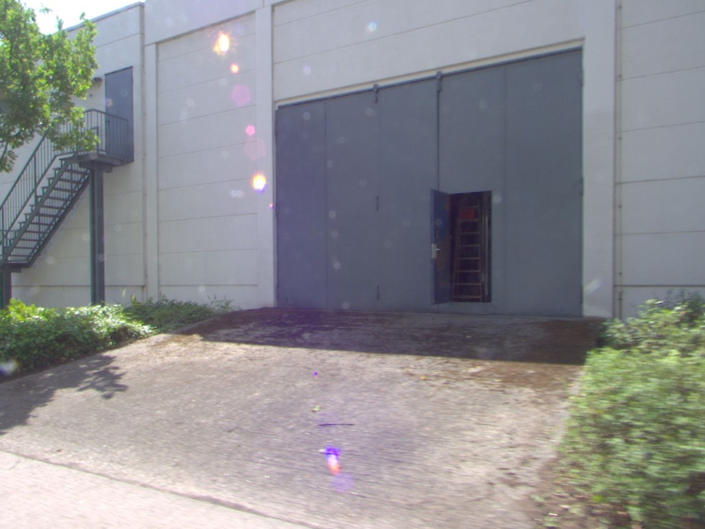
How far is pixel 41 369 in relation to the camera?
710 cm

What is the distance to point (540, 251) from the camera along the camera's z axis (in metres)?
9.63

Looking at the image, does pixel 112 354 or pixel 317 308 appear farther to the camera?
pixel 317 308

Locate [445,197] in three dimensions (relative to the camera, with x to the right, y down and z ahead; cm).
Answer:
(159, -110, 996)

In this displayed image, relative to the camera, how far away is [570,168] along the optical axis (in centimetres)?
946

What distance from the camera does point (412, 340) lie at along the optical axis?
7.88m

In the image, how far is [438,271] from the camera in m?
9.68

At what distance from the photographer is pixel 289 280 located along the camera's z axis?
38.4 feet

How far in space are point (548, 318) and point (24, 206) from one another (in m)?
14.4

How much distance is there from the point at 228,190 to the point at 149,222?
2.51 metres

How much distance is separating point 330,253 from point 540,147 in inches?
166

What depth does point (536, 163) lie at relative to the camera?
31.8 ft

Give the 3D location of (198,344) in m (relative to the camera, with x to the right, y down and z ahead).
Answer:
(-2.31, 1.16, 8.16)

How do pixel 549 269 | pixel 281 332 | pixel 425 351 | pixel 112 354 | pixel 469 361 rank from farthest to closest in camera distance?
pixel 549 269, pixel 281 332, pixel 112 354, pixel 425 351, pixel 469 361

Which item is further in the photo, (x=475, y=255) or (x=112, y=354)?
(x=475, y=255)

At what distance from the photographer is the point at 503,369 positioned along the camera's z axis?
6.23 metres

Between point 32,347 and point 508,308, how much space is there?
24.5 feet

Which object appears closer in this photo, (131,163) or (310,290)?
(310,290)

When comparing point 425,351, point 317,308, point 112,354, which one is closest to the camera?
point 425,351

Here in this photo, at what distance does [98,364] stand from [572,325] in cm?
661

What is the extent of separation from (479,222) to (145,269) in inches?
311

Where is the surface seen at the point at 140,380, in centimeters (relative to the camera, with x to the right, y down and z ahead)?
(-253, 132, 640)

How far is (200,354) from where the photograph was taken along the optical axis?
24.9 ft
